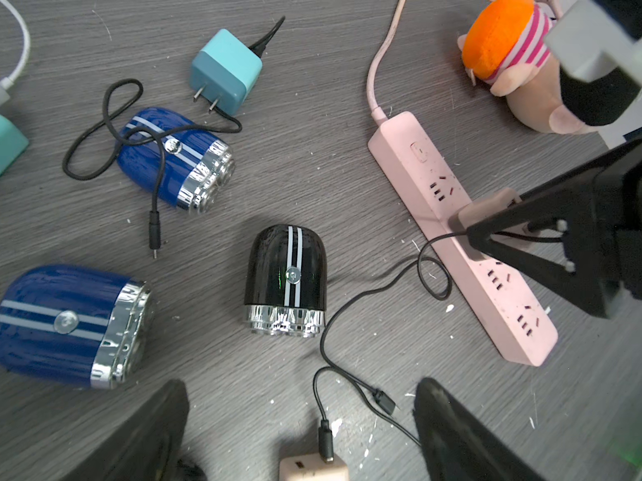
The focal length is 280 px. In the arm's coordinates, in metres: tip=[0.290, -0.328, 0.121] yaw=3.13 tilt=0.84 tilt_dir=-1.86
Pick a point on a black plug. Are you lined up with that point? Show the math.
Black plug: at (325, 434)
Going straight down, the gripper lands at: (251, 367)
Error right in the image ~ 0.048 m
Error up in the image ~ -0.038 m
Image right, in the arm's axes = (cos(yaw), sin(yaw)) = (cos(3.13), sin(3.13)) = (-1.000, 0.012)
Image up, in the arm's axes = (-sin(yaw), cos(yaw)) = (-0.012, -1.000)
Move = error right * image right + error up * image up = 0.048 * (-1.000, 0.012) + (-0.038) * (-0.012, -1.000) = (-0.048, 0.039) m
Target = tip + move = (0.290, -0.328) + (-0.048, 0.039) = (0.242, -0.289) m
Distance to move = sqrt((-0.048)**2 + 0.039**2) = 0.062 m
Lined up (within 0.02 m)? 0.062 >= 0.02, so no
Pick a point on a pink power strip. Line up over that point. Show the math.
Pink power strip: at (507, 308)
Going straight down, the gripper lands at: (251, 367)
Error right in the image ~ 0.207 m
Error up in the image ~ 0.039 m
Image right, in the arm's axes = (cos(yaw), sin(yaw)) = (cos(3.13), sin(3.13)) = (-1.000, 0.012)
Image up, in the arm's axes = (-sin(yaw), cos(yaw)) = (-0.012, -1.000)
Move = error right * image right + error up * image up = 0.207 * (-1.000, 0.012) + 0.039 * (-0.012, -1.000) = (-0.207, -0.037) m
Target = tip + move = (0.290, -0.328) + (-0.207, -0.037) = (0.083, -0.365) m
Distance to move = sqrt((-0.207)**2 + (-0.037)**2) = 0.210 m
Lined up already (within 0.02 m)? 0.210 >= 0.02, so no
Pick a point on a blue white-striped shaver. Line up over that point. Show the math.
Blue white-striped shaver: at (69, 322)
Going straight down, the gripper lands at: (251, 367)
Error right in the image ~ -0.098 m
Error up in the image ~ 0.025 m
Image right, in the arm's axes = (cos(yaw), sin(yaw)) = (cos(3.13), sin(3.13)) = (-1.000, 0.012)
Image up, in the arm's axes = (-sin(yaw), cos(yaw)) = (-0.012, -1.000)
Move = error right * image right + error up * image up = -0.098 * (-1.000, 0.012) + 0.025 * (-0.012, -1.000) = (0.098, -0.026) m
Target = tip + move = (0.290, -0.328) + (0.098, -0.026) = (0.388, -0.354) m
Distance to move = sqrt(0.098**2 + (-0.026)**2) = 0.101 m
Lined up already (within 0.02 m)? 0.101 >= 0.02, so no
